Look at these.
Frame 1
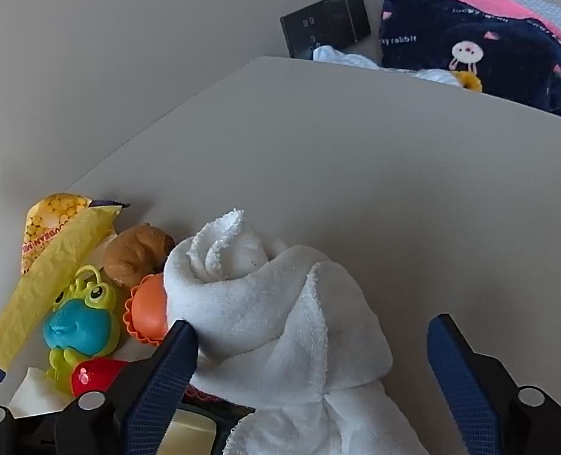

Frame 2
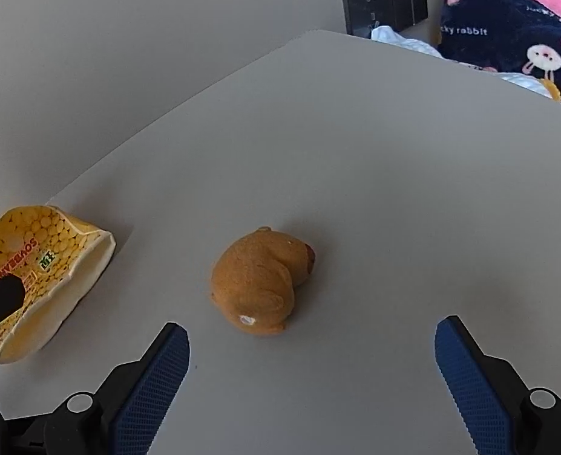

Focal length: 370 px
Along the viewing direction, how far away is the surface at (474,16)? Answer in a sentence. Looking through the camera, the surface at (474,16) is about 37.1 cm away.
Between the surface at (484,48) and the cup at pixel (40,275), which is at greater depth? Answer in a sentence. Checking the surface at (484,48) against the cup at pixel (40,275), the farther from the camera turns out to be the surface at (484,48).
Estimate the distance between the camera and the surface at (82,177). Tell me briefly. The surface at (82,177) is at a depth of 27.2 cm.
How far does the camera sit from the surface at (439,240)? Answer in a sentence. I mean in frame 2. Measured from the camera, the surface at (439,240) is 16.5 cm away.
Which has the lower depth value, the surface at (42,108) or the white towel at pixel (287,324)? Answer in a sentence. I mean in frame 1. Depth-wise, of the surface at (42,108) and the white towel at pixel (287,324), the nearer is the white towel at pixel (287,324).
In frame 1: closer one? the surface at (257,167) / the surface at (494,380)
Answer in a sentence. Out of the surface at (257,167) and the surface at (494,380), closest to the camera is the surface at (494,380).
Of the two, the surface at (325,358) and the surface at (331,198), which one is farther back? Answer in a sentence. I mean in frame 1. Of the surface at (325,358) and the surface at (331,198), the more distant from the viewpoint is the surface at (331,198).
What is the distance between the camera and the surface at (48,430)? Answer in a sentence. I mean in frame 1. Seen from the camera, the surface at (48,430) lies at a depth of 6.8 cm.
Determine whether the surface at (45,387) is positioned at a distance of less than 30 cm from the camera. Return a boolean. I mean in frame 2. true
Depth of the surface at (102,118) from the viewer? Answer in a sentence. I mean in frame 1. The surface at (102,118) has a depth from the camera of 35.2 cm.
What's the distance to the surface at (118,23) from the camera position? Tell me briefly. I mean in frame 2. The depth of the surface at (118,23) is 23.3 cm.
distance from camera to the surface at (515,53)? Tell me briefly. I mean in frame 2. The surface at (515,53) is at a depth of 34.4 cm.
